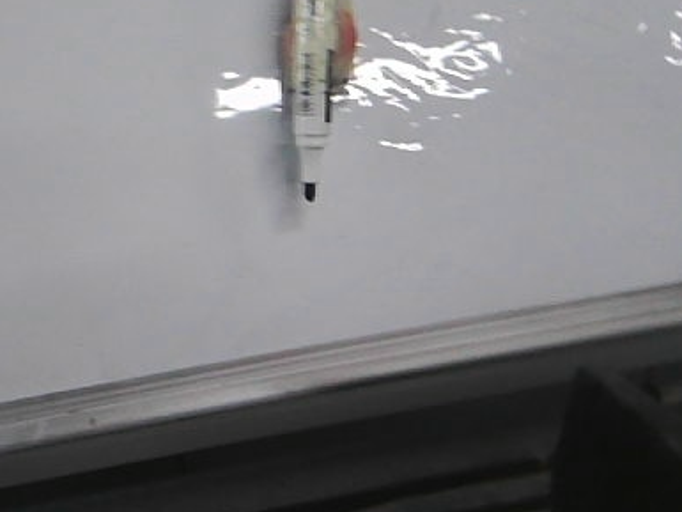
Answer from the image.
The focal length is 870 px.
**What depth would a depth sensor at the camera report for the spot at pixel x=93, y=371?
a: 0.342 m
b: 0.188 m**
a

**For this image, determine the depth of the spot at pixel x=658, y=52.
a: 0.185 m
b: 0.092 m
c: 0.370 m**
c

**What's the 3D distance the spot at pixel x=330, y=153 to the spot at pixel x=578, y=128?
a: 0.454 m
b: 0.217 m
c: 0.104 m
d: 0.050 m**
c

**What depth does the camera see the spot at pixel x=668, y=254 at?
a: 0.199 m
b: 0.386 m
c: 0.102 m**
b

**Camera distance of the spot at pixel x=330, y=153?
a: 0.199 m
b: 0.348 m
c: 0.608 m
d: 1.063 m**
b

**How far from the camera would you say the spot at pixel x=578, y=128 is?
a: 1.512 m
b: 0.746 m
c: 0.369 m**
c

**What's the distance from my viewpoint to the spot at pixel x=213, y=362?
a: 0.566 m
b: 0.352 m**
b

